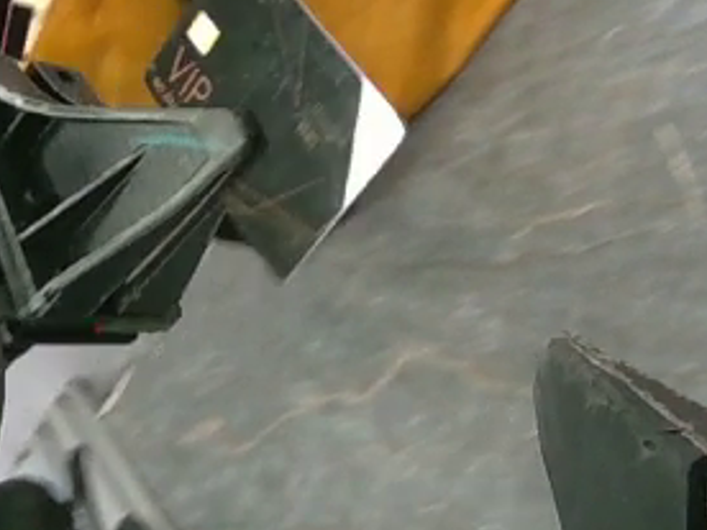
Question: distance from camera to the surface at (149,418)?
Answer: 71.1 centimeters

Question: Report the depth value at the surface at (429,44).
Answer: 63.6 centimeters

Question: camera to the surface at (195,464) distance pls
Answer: 64.2 centimeters

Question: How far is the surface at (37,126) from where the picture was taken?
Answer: 30.6 centimeters

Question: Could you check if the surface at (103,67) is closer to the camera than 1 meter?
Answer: Yes

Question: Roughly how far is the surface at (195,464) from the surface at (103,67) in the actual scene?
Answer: 25.8 centimeters

